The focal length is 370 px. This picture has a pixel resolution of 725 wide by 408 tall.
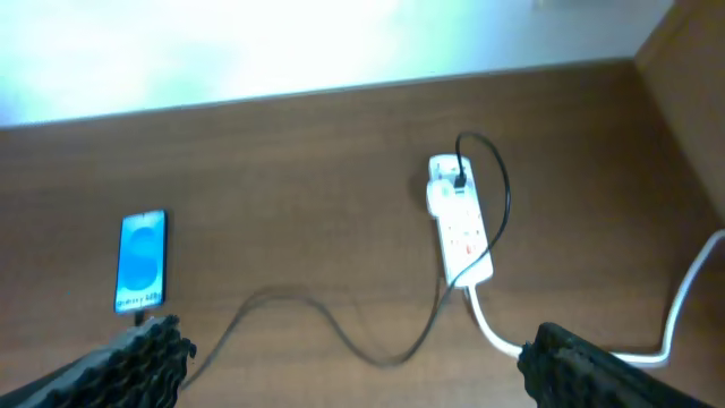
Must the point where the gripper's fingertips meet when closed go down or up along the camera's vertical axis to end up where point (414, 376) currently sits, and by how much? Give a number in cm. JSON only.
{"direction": "down", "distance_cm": 19.8}

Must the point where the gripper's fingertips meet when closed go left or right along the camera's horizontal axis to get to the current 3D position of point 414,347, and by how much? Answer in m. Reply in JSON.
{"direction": "right", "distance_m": 0.076}

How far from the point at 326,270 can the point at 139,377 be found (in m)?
0.486

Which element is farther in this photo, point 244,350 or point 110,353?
point 244,350

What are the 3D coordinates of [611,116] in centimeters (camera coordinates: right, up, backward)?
(45.0, 15.5, -65.1)

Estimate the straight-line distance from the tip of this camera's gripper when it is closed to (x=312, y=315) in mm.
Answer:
461

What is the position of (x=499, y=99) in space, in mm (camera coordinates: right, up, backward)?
(261, 193, -683)

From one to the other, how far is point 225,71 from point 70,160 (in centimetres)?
34.0

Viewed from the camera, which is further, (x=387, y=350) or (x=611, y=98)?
(x=611, y=98)

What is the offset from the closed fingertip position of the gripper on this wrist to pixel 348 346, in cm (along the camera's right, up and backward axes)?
(-1.5, -16.4, -41.6)

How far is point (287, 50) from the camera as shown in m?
0.628

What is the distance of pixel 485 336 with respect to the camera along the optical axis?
504 mm

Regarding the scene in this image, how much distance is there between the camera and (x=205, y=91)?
693mm

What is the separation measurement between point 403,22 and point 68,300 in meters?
0.689

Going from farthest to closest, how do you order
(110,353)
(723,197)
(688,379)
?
(723,197), (688,379), (110,353)

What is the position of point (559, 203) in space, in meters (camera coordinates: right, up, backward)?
(0.319, -0.001, -0.584)

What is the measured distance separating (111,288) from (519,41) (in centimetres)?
79.8

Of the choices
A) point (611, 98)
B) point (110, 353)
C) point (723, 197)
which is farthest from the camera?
point (611, 98)

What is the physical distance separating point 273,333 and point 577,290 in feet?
1.440

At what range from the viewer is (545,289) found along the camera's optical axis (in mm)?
527

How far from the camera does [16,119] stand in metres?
0.716

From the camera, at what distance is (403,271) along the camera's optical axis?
55.1 cm

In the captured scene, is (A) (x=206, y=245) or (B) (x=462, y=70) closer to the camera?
(A) (x=206, y=245)

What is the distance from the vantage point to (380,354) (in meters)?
0.503

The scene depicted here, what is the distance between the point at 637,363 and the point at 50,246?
899 mm

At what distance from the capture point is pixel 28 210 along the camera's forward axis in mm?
640

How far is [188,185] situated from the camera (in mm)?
642
